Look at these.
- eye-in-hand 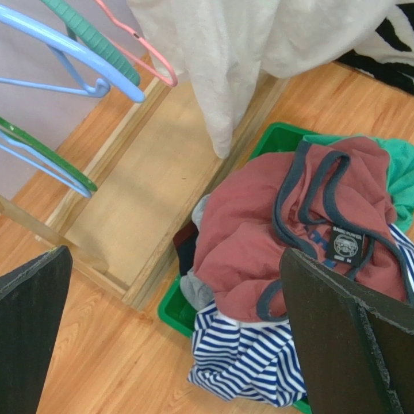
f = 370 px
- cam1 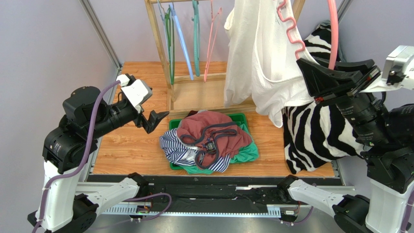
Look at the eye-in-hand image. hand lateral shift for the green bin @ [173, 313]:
Left: 0.6 centimeters.
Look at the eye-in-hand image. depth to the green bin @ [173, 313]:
54.5 centimeters.
